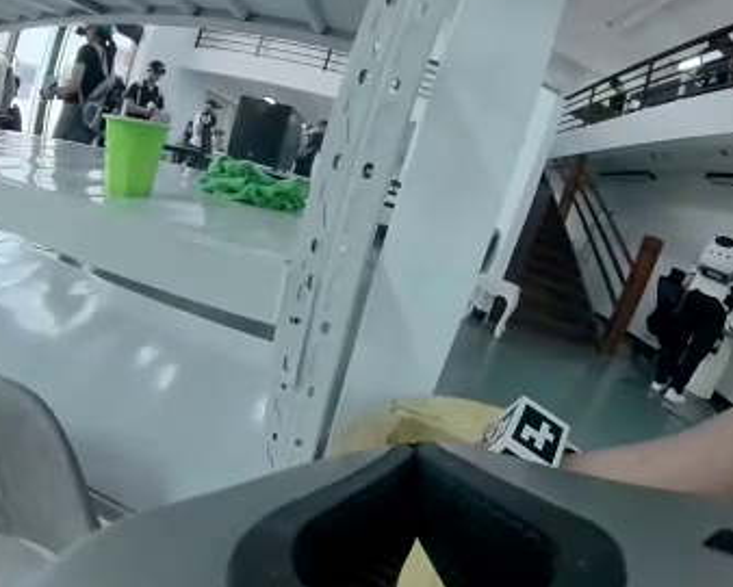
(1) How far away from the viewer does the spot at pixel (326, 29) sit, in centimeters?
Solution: Around 67 cm
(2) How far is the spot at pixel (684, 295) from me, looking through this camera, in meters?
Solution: Around 2.50 m
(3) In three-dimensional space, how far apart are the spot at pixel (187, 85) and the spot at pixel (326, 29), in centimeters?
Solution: Around 570 cm
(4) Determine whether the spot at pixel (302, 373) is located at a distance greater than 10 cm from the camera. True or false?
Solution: True
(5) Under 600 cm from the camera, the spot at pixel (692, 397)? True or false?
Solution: True
